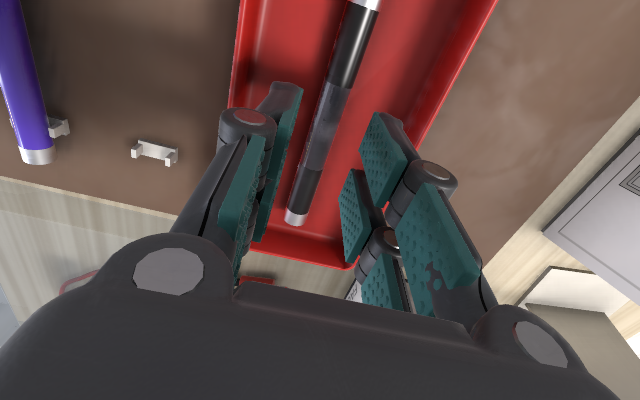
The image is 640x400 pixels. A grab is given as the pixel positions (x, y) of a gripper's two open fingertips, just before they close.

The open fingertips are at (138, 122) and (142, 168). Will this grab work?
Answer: Yes

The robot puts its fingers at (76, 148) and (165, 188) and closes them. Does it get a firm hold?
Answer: No

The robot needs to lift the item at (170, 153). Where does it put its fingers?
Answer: [[111, 129], [201, 170]]

